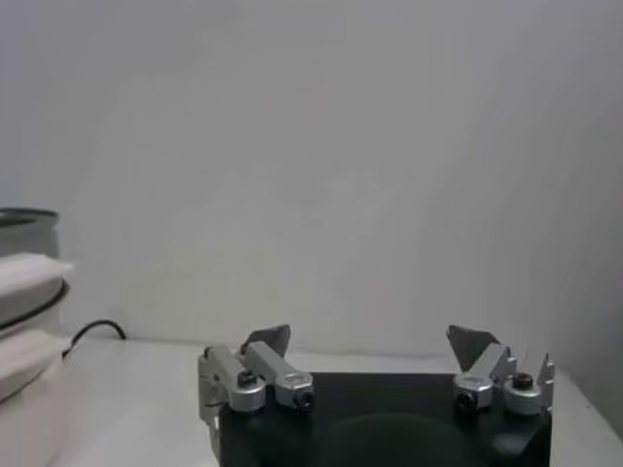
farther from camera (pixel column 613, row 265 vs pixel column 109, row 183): pixel column 109, row 183
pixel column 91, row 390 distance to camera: 533 mm
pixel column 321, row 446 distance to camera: 125 mm
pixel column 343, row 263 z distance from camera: 588 mm
